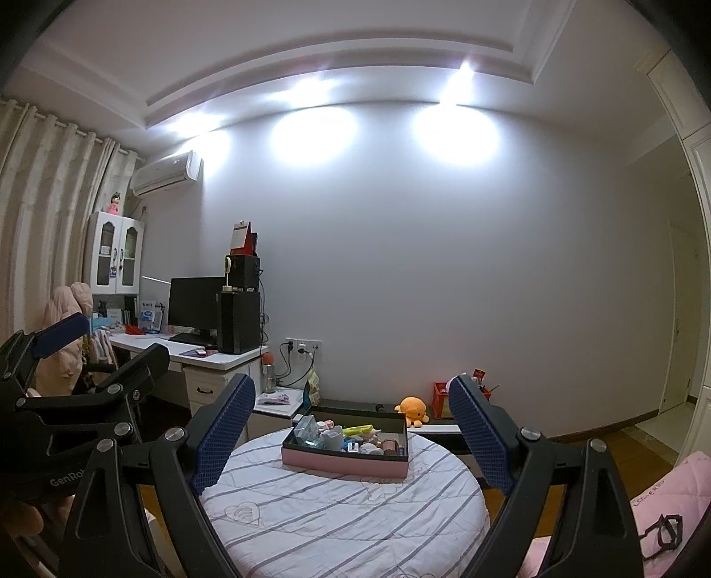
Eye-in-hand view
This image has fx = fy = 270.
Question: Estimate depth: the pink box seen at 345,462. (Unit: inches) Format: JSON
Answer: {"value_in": 20.5}

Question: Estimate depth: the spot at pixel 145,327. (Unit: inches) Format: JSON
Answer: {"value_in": 75.1}

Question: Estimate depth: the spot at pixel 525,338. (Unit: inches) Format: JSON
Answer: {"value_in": 61.2}

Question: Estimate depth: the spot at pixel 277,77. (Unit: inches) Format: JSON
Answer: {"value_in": 53.5}

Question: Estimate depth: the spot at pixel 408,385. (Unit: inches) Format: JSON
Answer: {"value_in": 66.0}

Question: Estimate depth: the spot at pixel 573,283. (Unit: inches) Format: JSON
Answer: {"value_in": 58.4}

